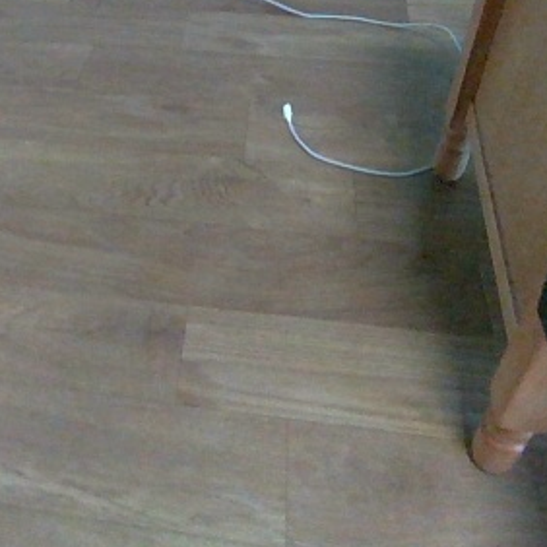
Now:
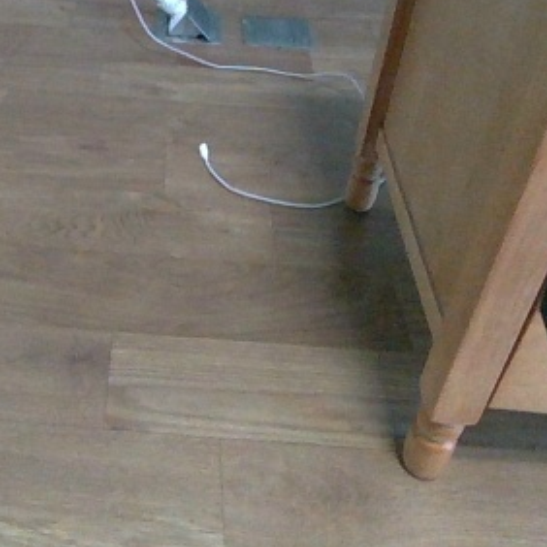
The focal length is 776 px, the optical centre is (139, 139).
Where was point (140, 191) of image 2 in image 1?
[221, 155]
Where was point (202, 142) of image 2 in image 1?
[286, 102]
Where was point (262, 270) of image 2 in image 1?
[341, 243]
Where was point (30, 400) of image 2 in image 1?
[107, 372]
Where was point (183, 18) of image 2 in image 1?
out of view
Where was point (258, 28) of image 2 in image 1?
out of view
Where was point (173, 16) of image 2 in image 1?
out of view
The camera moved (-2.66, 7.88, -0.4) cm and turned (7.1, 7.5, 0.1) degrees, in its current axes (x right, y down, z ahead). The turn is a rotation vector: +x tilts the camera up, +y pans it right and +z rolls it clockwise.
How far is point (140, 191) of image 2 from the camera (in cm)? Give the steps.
In image 1: (221, 155)
Lens distortion: small
Corrected for the turn = (221, 155) rotated by (-7.1, -7.5, -0.1) degrees = (119, 252)
Parallax in y = 252 - 191 = 61 px
Pixels from centre = 252 - 139 = 113 px
Depth = (focal length * move down - pixels from centre * move ahead) / parallax = (776 * 7.88 - 113 * (-0.4)) / 61 = (6114.88 - (-45.2)) / 61 = 6160.08 / 61 = 101.0 cm
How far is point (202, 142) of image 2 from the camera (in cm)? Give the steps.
In image 1: (286, 102)
Lens distortion: small
Corrected for the turn = (286, 102) rotated by (-7.1, -7.5, -0.1) degrees = (183, 198)
Parallax in y = 198 - 142 = 56 px
Pixels from centre = 198 - 139 = 59 px
Depth = (focal length * move down - pixels from centre * move ahead) / parallax = (776 * 7.88 - 59 * (-0.4)) / 56 = (6114.88 - (-23.6)) / 56 = 6138.48 / 56 = 109.6 cm
